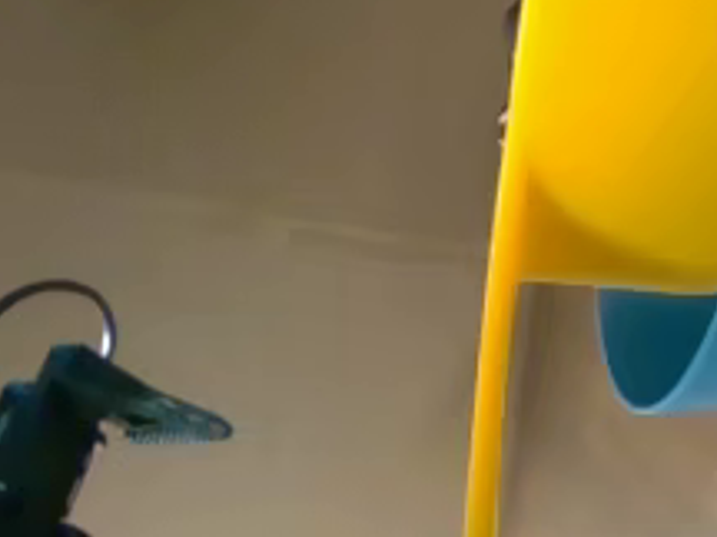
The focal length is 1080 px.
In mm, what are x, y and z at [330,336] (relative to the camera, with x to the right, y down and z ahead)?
(-26, 70, 1149)

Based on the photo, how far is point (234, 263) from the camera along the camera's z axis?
114.1 cm

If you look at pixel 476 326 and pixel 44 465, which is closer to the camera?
pixel 44 465

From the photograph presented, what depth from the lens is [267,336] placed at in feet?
3.76

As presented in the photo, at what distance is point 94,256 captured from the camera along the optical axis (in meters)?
1.14

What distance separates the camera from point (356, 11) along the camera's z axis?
3.711 feet

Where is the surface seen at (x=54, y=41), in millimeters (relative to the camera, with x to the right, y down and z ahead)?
(-303, -232, 1126)

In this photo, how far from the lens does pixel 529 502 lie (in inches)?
40.19

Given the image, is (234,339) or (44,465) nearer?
(44,465)

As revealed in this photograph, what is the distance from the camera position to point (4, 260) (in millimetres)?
1134

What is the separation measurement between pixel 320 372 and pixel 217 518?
18.3 cm

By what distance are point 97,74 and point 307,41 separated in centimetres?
21.4

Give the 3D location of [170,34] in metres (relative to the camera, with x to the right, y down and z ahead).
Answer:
(-0.189, -0.241, 1.128)

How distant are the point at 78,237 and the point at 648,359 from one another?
0.87 meters

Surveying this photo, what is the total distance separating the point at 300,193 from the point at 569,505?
1.491 ft

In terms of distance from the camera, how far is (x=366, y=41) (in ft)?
3.71

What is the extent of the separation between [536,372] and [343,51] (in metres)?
0.39

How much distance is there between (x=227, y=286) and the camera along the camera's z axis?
114.2 centimetres

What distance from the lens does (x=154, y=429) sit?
1.703 ft

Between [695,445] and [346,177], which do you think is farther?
[346,177]

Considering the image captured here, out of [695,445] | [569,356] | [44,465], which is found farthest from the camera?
[569,356]

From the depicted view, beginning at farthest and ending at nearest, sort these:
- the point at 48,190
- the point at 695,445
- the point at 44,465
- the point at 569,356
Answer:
the point at 48,190 > the point at 569,356 > the point at 695,445 > the point at 44,465

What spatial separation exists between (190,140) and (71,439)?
0.65 meters
